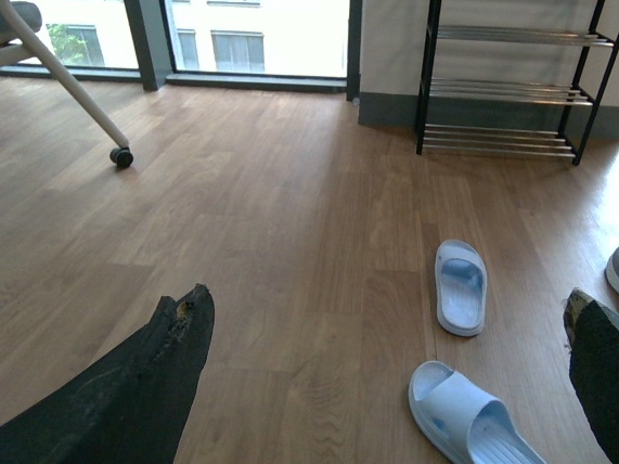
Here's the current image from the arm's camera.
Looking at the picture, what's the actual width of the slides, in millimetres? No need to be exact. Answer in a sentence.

The real-world width of the slides is close to 89 millimeters.

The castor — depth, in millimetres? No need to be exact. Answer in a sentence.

The castor has a depth from the camera of 1227 millimeters.

